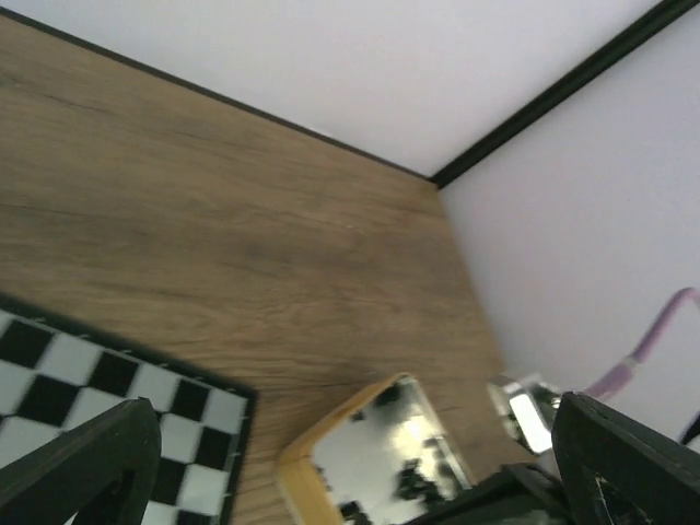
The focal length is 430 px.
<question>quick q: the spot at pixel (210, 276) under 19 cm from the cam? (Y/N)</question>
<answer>N</answer>
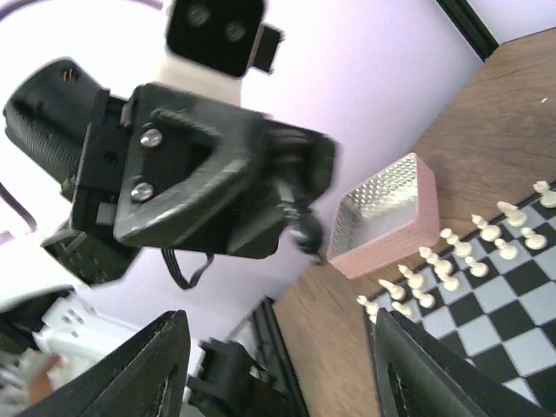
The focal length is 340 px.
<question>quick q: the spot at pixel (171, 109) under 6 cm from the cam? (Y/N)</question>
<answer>N</answer>
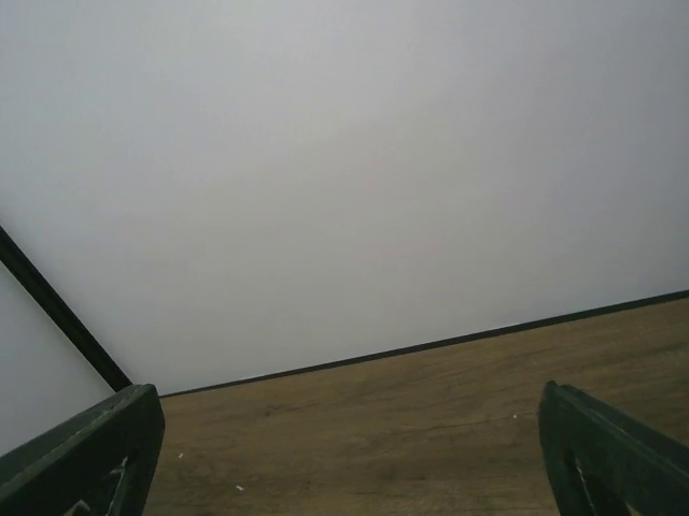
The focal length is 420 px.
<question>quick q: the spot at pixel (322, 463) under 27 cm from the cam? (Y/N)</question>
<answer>N</answer>
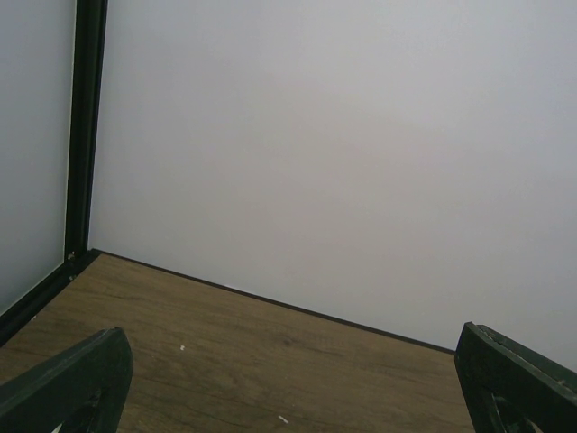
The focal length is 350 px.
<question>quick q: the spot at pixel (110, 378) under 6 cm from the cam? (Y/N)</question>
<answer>N</answer>
